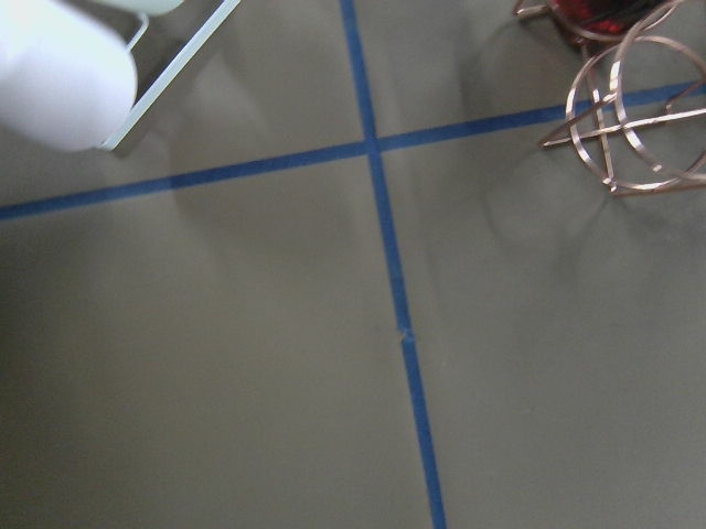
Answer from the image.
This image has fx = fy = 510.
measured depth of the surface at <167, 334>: 36.7 centimetres
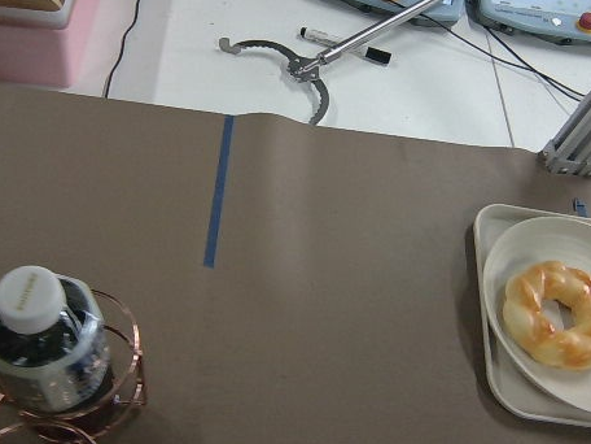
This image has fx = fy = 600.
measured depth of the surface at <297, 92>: 84.3 centimetres
